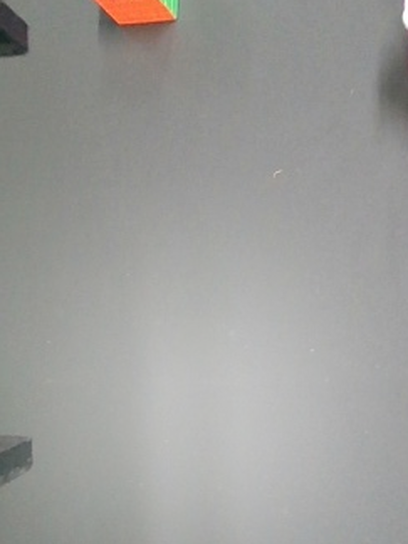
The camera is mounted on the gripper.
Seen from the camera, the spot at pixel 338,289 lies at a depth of 54.3 centimeters.
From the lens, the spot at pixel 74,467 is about 60.3 centimeters away.
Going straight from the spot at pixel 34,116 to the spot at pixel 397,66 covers 34.3 centimeters.
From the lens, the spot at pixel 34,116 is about 64.4 centimeters away.
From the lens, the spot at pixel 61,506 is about 60.4 centimeters away.
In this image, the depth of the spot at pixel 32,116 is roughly 64.5 centimeters.
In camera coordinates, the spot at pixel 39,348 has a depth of 62.4 centimeters.
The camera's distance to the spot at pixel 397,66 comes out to 54.2 centimeters.
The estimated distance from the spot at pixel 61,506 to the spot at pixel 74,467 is 3.9 centimeters.
